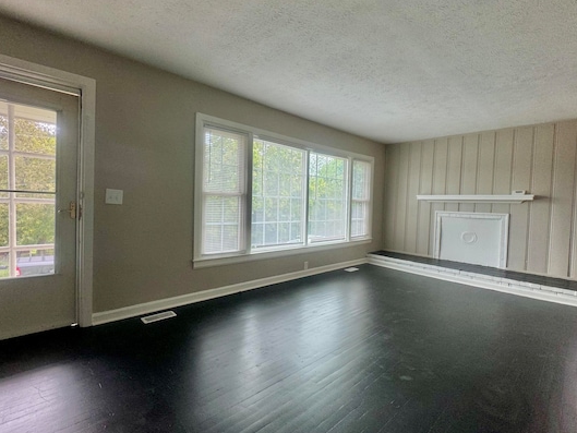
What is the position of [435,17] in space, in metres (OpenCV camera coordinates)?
(1.02, -1.38, 1.94)

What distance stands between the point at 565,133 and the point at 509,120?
786 mm

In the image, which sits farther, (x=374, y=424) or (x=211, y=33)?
(x=211, y=33)

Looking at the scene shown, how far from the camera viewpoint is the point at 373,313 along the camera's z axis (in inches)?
122

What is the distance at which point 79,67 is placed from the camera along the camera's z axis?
245 centimetres

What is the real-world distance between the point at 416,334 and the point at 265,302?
5.31ft

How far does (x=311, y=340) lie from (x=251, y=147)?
8.02ft

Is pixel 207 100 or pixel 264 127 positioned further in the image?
pixel 264 127

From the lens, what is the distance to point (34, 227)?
2.40 meters

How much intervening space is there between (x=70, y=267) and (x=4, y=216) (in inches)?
24.4

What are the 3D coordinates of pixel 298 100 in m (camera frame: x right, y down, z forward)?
(0.13, -1.51, 3.66)

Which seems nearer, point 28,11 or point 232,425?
point 232,425

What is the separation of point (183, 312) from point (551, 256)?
206 inches

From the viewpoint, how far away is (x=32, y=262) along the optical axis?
94.0 inches

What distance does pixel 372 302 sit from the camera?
3.45 metres

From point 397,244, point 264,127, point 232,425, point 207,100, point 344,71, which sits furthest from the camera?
point 397,244

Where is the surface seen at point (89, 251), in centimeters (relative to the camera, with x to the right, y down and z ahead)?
(-178, 31, 256)

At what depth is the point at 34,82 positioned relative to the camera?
2309 millimetres

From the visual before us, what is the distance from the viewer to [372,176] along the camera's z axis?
584 cm

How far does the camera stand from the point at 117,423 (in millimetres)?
1485

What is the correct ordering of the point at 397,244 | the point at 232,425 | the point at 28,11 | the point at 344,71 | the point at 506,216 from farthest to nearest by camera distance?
the point at 397,244
the point at 506,216
the point at 344,71
the point at 28,11
the point at 232,425

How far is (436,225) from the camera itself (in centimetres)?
538

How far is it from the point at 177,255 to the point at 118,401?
1642 mm
